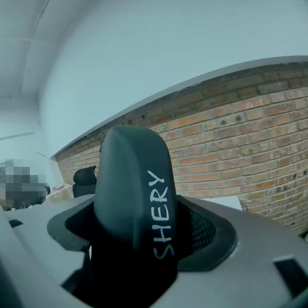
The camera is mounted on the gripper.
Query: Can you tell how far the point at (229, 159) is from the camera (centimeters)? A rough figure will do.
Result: 53 centimeters
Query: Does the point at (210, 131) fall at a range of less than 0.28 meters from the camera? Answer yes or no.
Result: No
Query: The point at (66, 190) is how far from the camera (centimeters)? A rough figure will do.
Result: 146 centimeters
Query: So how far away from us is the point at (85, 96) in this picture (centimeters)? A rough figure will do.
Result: 65 centimeters
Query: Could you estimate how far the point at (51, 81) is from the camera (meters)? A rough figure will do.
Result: 0.87 meters
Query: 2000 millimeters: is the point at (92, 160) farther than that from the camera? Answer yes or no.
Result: No
